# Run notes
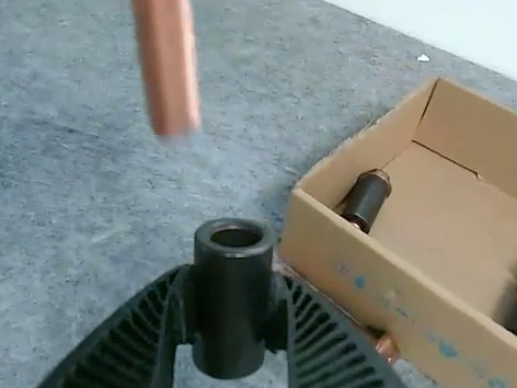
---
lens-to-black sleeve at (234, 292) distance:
10.8 centimeters
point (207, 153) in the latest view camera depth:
32.0 centimeters
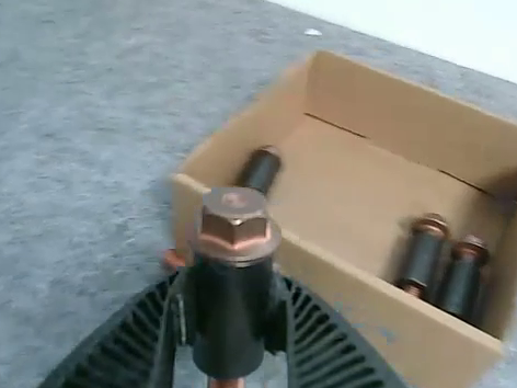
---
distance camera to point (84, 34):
40.1 centimeters
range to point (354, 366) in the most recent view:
9.1 centimeters
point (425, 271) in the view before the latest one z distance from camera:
26.6 centimeters
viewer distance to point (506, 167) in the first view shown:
31.0 centimeters
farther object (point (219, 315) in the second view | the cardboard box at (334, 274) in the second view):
the cardboard box at (334, 274) in the second view
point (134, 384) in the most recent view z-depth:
8.6 centimeters
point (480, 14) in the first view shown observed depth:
42.1 centimeters
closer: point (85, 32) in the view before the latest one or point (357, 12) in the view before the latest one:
point (85, 32) in the view before the latest one
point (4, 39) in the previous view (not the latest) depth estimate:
38.9 centimeters
